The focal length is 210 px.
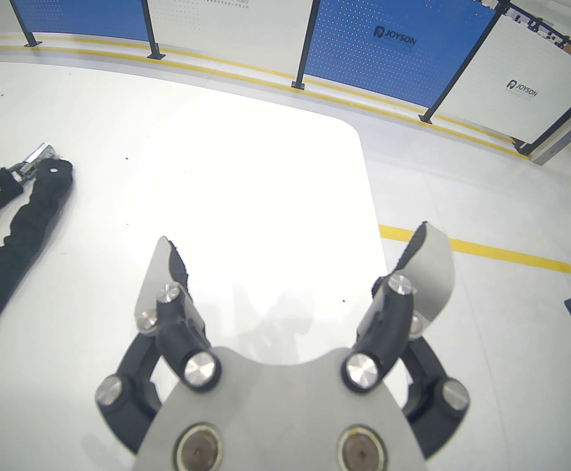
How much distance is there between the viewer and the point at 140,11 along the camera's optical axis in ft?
5.436

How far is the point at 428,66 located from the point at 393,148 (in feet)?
2.962

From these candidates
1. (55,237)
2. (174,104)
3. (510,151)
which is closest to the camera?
(55,237)

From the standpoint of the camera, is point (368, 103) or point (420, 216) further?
point (368, 103)

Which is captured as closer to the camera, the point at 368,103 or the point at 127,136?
the point at 127,136

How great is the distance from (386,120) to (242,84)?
4.666 ft

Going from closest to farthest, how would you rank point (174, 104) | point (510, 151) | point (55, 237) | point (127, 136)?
point (55, 237) → point (127, 136) → point (174, 104) → point (510, 151)

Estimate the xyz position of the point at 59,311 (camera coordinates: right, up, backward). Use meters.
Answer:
(-0.197, -0.073, -0.169)

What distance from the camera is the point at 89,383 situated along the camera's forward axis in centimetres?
14.9

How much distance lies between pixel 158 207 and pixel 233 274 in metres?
0.121

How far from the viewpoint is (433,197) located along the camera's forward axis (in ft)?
5.101

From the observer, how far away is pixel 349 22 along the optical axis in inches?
65.65

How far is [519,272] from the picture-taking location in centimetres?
129.9

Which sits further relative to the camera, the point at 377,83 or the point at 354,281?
the point at 377,83

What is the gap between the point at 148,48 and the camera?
199.2 centimetres

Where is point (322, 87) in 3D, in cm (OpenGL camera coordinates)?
(38.1, 145.7, -217.7)

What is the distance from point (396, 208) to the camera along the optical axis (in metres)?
1.416

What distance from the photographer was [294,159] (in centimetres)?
33.6

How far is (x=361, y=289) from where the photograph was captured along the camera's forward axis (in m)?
0.235

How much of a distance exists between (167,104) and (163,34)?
2.355 meters

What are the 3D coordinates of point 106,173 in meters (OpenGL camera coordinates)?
(-0.224, 0.067, -0.254)

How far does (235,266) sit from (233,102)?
0.330 meters

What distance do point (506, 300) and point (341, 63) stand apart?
2.243 meters
